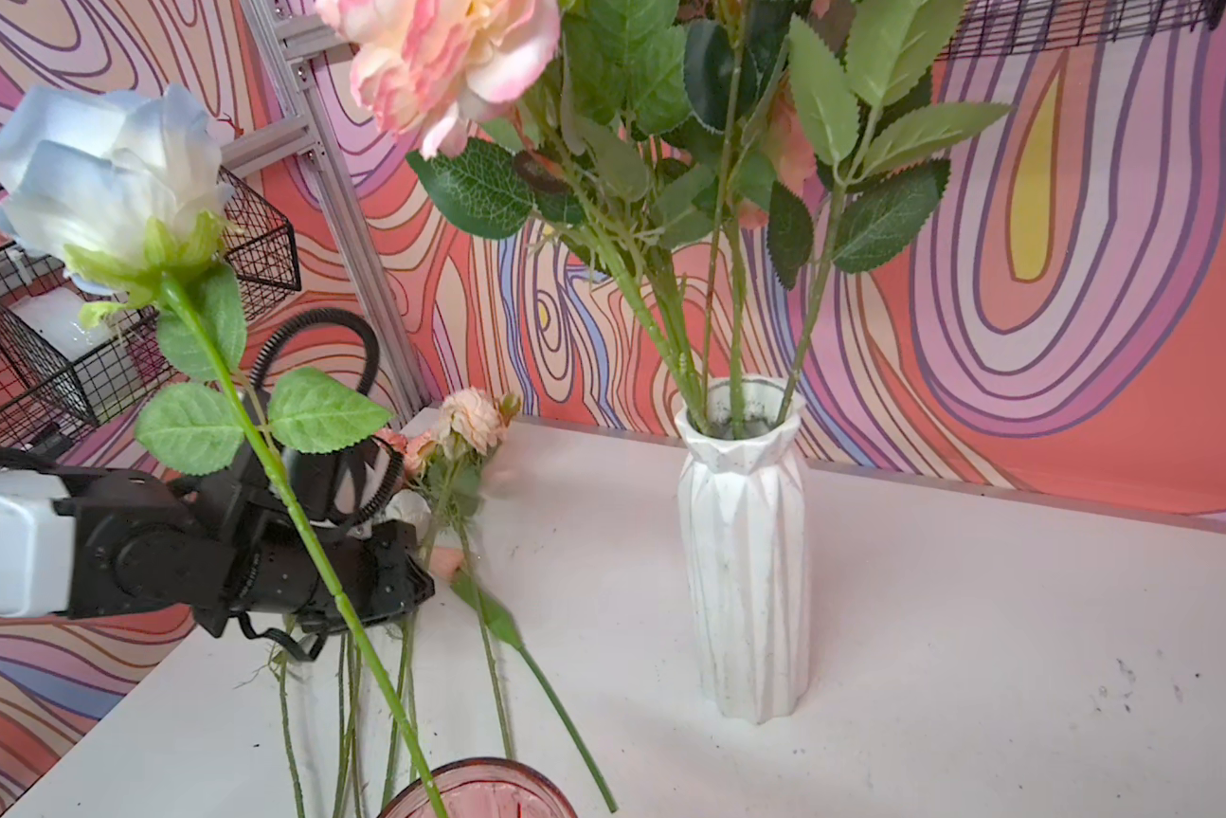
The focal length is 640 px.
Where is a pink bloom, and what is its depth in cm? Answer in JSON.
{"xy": [444, 0], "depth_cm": 16.4}
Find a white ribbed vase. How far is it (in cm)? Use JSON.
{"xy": [741, 479], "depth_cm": 35.8}
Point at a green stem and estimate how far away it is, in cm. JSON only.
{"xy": [179, 300], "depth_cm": 23.9}
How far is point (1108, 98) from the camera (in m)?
0.430
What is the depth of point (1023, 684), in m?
0.450
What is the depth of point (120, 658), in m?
0.731
